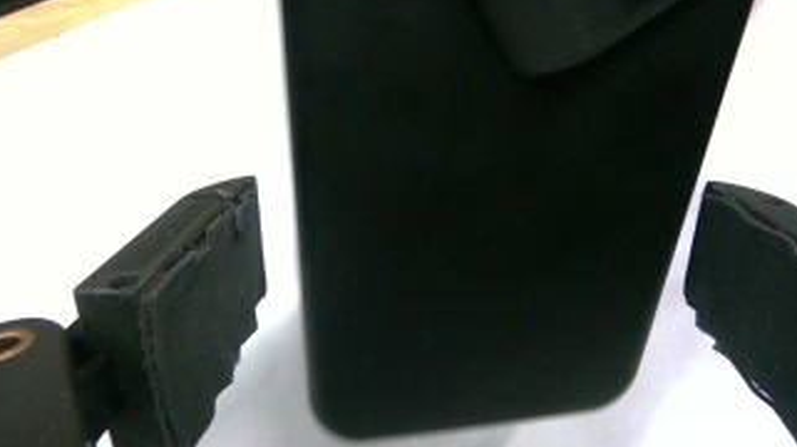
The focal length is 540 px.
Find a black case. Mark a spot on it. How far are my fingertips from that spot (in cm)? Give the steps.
Where the fingertips would meet: pixel (473, 227), depth: about 11.4 cm
Black case: pixel (512, 38), depth: about 7.7 cm
Ahead = object depth - fingertip depth = 7.7 - 11.4 = -3.7 cm
Right of the fingertips: about 0.3 cm
Down from the fingertips: about -2.9 cm
Total distance = sqrt(ahead^2 + right^2 + down^2) = sqrt((-3.7)^2 + 0.3^2 + (-2.9)^2) = 4.7 cm
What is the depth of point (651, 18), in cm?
8.2
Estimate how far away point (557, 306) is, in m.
0.106
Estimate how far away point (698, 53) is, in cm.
8.7
